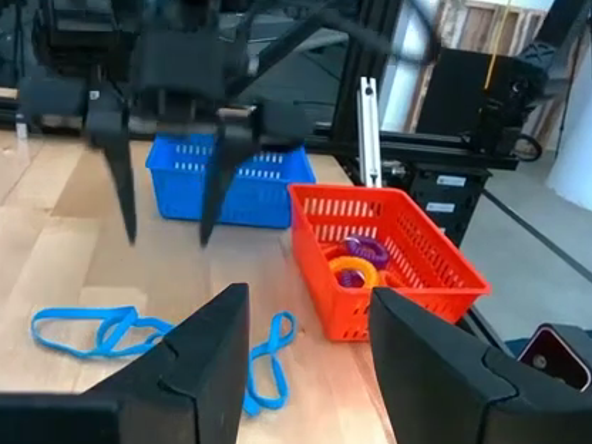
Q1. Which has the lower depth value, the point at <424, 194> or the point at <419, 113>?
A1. point at <424, 194>

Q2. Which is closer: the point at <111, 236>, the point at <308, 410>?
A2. point at <308, 410>

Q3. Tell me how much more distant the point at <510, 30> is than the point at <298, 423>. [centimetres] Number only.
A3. 276.4

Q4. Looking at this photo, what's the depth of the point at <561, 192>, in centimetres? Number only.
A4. 317.4

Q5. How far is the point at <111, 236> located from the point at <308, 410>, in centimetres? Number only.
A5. 22.6

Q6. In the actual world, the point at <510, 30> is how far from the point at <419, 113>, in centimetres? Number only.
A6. 74.5

